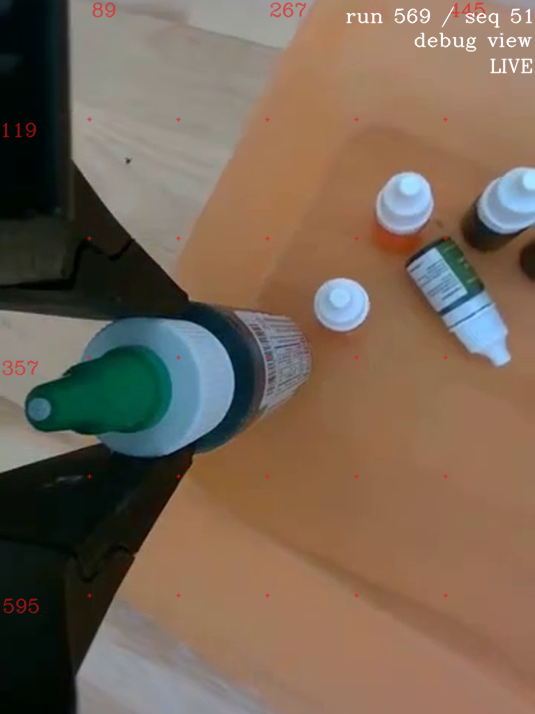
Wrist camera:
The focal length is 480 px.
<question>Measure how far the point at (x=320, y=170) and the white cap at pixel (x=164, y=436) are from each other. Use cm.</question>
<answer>roughly 15 centimeters</answer>
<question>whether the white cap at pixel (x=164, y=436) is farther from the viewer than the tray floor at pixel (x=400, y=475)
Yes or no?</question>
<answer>no</answer>
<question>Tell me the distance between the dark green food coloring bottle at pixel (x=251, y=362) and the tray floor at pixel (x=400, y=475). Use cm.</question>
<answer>roughly 11 centimeters</answer>
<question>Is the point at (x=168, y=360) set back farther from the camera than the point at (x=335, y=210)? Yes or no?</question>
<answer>no</answer>
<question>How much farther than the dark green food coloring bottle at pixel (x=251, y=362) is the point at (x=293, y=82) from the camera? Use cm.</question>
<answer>roughly 9 centimeters</answer>
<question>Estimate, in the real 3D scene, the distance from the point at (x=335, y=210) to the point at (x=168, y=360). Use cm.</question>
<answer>roughly 13 centimeters</answer>
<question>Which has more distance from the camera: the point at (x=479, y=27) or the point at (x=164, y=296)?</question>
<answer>the point at (x=479, y=27)</answer>
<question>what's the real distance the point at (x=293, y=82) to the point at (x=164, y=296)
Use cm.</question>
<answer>roughly 15 centimeters</answer>
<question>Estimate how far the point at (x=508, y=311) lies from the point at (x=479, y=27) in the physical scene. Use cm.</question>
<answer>roughly 11 centimeters</answer>
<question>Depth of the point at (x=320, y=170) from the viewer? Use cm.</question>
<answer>roughly 19 centimeters</answer>
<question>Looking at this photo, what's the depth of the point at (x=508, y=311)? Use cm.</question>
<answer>roughly 18 centimeters</answer>
